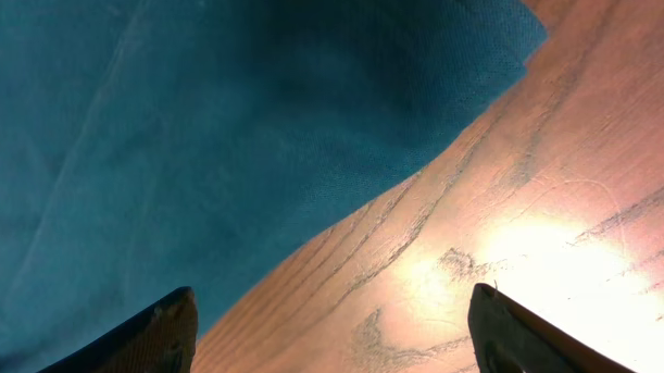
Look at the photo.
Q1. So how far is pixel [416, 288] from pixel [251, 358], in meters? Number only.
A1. 0.123

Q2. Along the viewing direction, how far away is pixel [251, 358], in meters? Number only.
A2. 0.231

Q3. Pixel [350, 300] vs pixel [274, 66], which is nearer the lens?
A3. pixel [274, 66]

